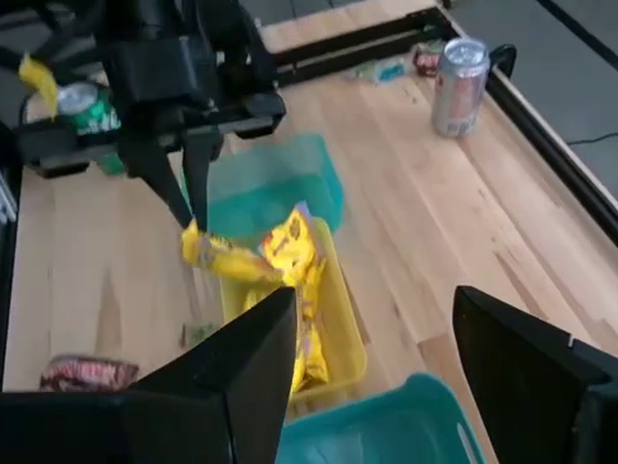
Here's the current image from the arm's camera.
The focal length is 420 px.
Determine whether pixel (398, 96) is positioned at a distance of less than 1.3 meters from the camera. Yes.
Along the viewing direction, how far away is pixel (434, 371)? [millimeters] Approximately 432 millimeters.
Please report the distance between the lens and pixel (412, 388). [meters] Approximately 0.373 meters.
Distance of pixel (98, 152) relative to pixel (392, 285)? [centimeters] Approximately 33.0 centimeters.
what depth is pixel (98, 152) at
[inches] Approximately 12.4 inches.
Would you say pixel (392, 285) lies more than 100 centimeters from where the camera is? No.
